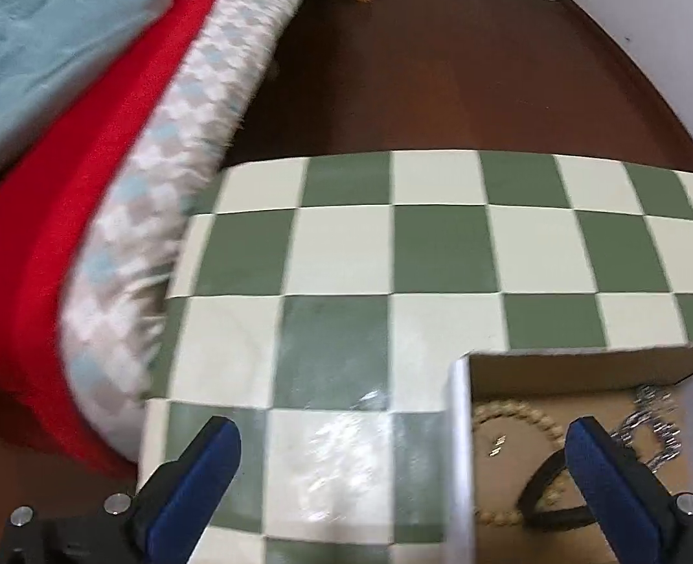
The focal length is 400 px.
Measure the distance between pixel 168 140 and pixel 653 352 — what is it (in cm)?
45.9

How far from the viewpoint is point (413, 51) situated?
4.099 feet

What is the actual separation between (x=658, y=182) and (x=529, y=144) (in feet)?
2.41

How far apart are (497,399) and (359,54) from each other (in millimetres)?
1385

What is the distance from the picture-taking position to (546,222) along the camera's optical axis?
0.918 feet

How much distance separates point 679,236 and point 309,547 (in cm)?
37.7

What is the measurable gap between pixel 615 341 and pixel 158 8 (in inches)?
31.72

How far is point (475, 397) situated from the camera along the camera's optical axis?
21.3cm

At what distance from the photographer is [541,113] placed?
1015mm

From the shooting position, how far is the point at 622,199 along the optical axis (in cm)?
28.3

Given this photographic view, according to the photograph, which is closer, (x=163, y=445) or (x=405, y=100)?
(x=163, y=445)

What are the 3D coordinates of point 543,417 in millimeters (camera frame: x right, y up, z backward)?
(114, -79, -203)

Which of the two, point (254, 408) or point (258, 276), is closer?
point (254, 408)

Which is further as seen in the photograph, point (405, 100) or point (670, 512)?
point (405, 100)

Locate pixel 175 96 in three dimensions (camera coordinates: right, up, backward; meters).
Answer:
(-0.217, 0.228, -0.421)

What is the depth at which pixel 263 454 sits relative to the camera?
0.726ft

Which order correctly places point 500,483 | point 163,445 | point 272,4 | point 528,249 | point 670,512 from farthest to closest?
point 272,4 > point 528,249 > point 163,445 > point 500,483 > point 670,512

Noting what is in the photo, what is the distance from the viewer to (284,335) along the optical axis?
0.853 ft

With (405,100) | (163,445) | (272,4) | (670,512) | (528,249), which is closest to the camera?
(670,512)

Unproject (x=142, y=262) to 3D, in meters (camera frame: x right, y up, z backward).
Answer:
(-0.182, 0.019, -0.319)

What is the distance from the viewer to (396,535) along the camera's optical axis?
188 mm

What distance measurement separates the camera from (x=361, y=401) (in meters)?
0.23

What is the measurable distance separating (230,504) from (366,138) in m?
0.96
